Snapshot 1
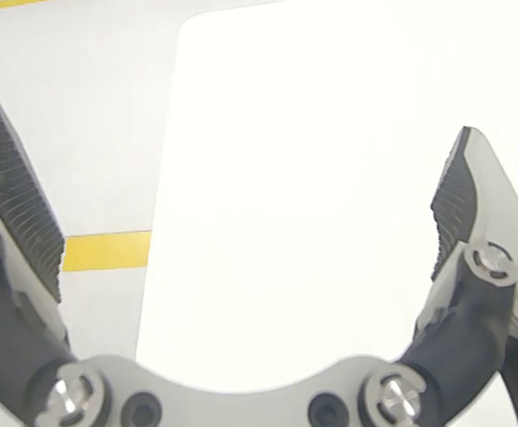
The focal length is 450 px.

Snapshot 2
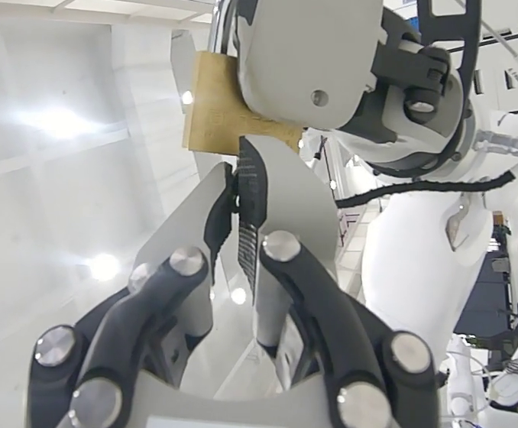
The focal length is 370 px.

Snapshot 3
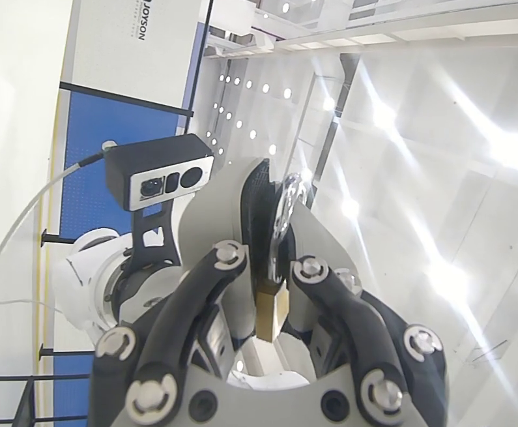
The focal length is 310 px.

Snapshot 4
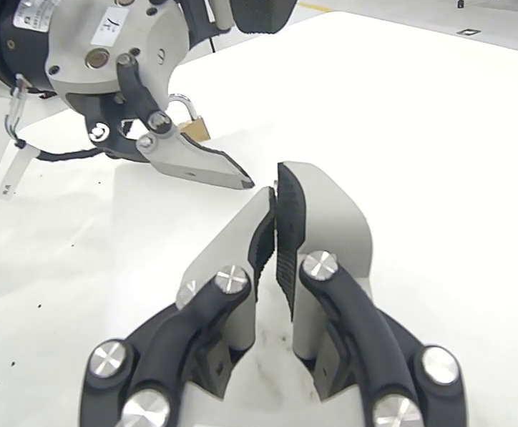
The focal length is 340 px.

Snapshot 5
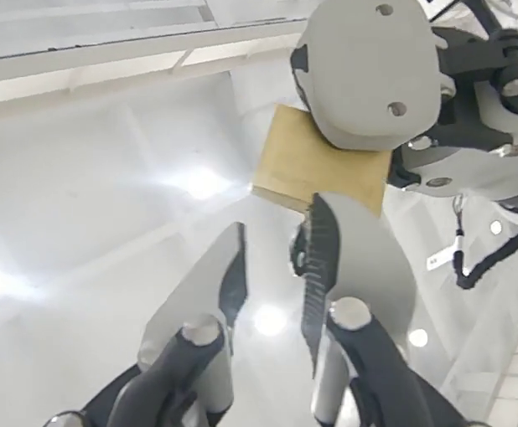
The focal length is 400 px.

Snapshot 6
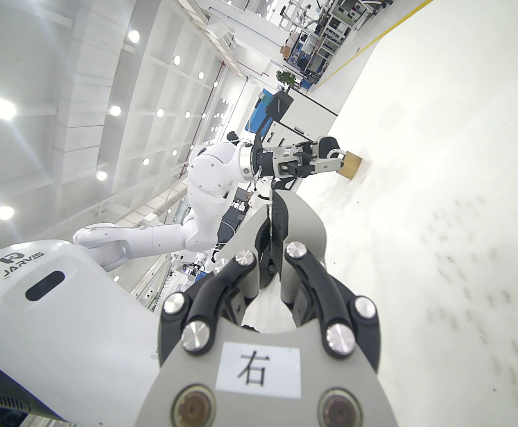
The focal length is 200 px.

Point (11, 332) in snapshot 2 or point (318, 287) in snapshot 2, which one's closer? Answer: point (318, 287) in snapshot 2
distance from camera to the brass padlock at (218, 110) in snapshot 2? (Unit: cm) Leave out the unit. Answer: 12.8
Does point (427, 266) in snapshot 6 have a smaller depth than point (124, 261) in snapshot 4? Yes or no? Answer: yes
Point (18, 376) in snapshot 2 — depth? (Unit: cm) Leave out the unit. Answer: 258.8
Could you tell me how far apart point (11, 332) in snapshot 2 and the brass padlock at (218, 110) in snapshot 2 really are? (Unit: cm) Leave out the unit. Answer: 308.9
